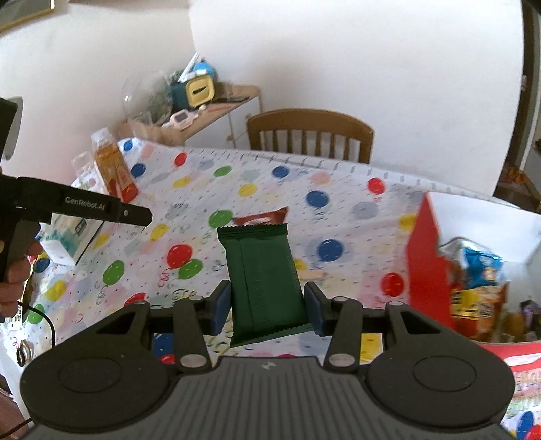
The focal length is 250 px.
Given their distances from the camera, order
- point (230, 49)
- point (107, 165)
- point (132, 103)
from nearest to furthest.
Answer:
point (107, 165)
point (132, 103)
point (230, 49)

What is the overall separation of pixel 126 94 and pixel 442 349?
3.234ft

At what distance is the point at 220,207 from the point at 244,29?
0.974 meters

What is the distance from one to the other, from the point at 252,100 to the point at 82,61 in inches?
29.90

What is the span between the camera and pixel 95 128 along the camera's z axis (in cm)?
69.0

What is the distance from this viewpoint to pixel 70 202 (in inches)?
5.20

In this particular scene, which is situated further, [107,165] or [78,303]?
[107,165]

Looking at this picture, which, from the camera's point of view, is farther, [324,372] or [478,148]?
[478,148]

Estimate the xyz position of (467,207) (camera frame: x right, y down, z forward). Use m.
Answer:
(0.269, -0.025, 0.263)

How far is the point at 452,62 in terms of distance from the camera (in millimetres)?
646

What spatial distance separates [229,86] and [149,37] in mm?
477

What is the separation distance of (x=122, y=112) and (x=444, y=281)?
1053mm

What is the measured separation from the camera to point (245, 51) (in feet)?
3.212

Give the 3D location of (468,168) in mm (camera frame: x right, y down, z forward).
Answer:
(951, -278, 898)

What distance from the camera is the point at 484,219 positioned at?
26.0cm

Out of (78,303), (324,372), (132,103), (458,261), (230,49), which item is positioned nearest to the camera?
(324,372)

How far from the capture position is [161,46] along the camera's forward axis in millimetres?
840

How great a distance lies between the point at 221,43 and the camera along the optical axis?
0.979 metres

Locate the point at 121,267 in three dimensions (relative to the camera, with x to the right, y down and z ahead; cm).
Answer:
(-24.4, 6.7, 36.7)

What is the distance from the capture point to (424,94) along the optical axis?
805 mm

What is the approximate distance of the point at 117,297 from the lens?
0.324 meters

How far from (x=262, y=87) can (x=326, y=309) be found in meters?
1.209

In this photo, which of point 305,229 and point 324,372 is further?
point 305,229
